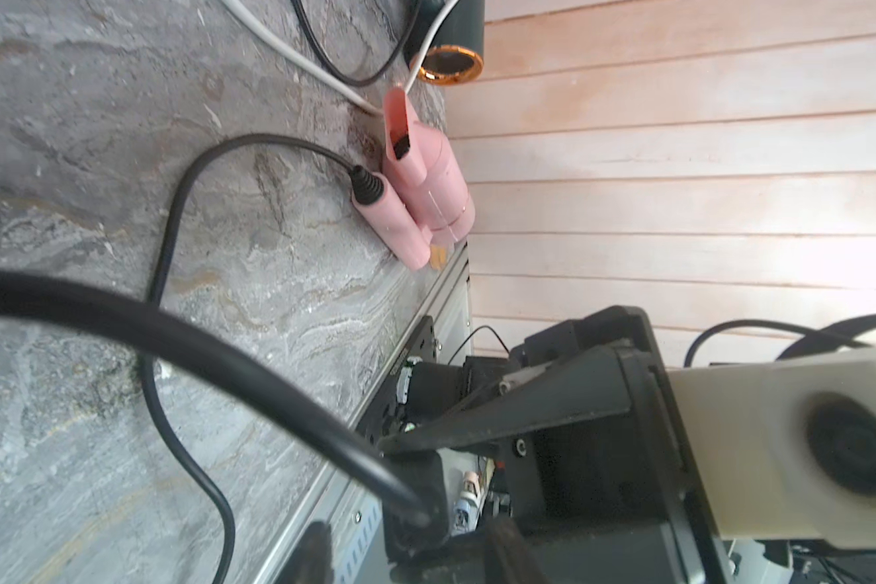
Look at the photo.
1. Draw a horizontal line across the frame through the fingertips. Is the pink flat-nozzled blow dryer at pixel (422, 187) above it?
Yes.
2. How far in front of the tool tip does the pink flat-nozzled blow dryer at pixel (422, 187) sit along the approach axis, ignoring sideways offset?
12.3 in.
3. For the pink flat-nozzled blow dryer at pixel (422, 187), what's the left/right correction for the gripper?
Right: 0.4 in.
